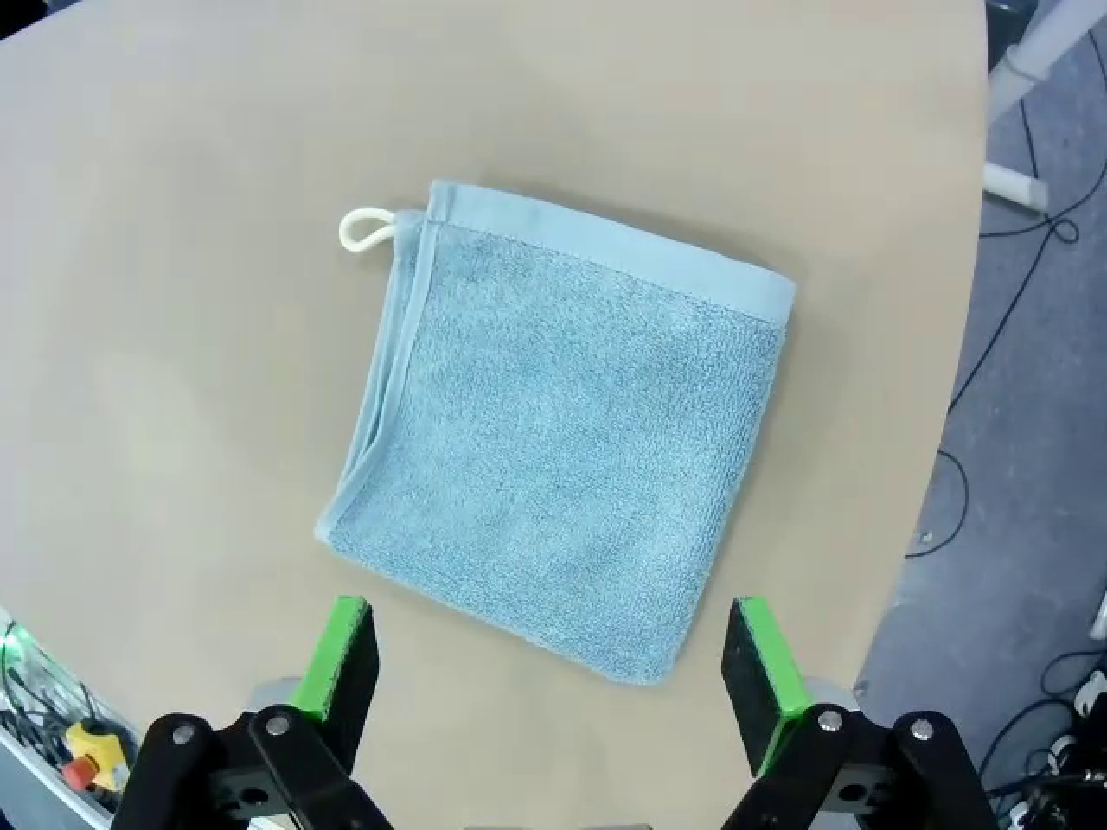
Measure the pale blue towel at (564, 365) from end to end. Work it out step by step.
Real span ≈ 17.2 cm
Edge pixels: (486, 619), (609, 221)
Apparent span = sqrt((609 - 486)^2 + (619 - 221)^2) = 417 px
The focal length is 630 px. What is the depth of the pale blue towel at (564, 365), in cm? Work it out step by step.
Depth = focal length * real span / apparent span = 630 * 17.2 / 417 = 26.0 cm
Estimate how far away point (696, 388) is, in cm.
22.8
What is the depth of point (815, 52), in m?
0.230
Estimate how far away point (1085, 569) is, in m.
0.933
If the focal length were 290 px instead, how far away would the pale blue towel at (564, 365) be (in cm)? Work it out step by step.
Depth = focal length * real span / apparent span = 290 * 17.2 / 417 = 12.0 cm
